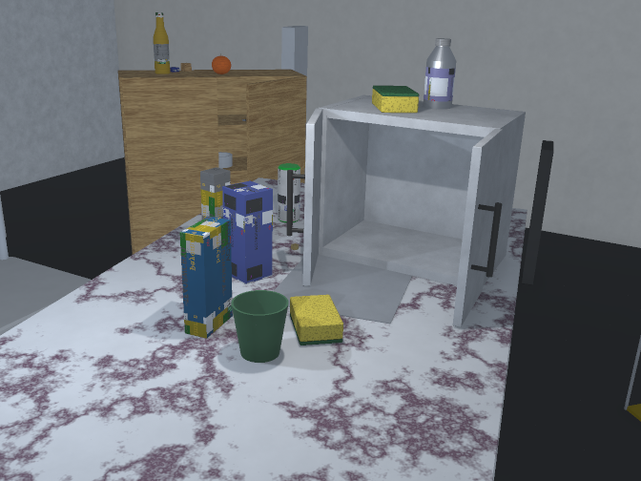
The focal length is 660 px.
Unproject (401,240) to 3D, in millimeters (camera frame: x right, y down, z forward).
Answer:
(174, -1, 1424)

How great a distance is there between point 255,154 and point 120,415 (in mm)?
1779

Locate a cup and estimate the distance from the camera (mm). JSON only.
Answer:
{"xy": [262, 327], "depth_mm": 945}

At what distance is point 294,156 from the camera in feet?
9.010

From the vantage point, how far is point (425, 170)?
1.432m

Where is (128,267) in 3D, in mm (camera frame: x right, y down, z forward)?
(-377, 53, 1291)

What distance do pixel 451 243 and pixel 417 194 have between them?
136 millimetres

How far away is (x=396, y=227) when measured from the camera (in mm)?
1499

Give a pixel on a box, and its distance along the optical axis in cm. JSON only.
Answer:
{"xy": [250, 230], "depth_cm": 120.2}

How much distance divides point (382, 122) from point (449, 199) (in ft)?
0.960

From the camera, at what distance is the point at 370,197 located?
1515 millimetres

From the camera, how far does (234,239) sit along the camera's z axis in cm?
122.6

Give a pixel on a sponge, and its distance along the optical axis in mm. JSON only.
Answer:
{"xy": [316, 320], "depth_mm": 1029}

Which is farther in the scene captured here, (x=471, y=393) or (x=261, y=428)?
(x=471, y=393)

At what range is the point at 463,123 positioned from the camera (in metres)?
1.162

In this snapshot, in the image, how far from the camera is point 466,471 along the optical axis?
766mm

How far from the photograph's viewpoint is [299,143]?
2.754 meters

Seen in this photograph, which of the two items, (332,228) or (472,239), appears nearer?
(472,239)

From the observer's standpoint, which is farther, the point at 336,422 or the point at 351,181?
the point at 351,181

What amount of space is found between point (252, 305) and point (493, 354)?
38.0cm
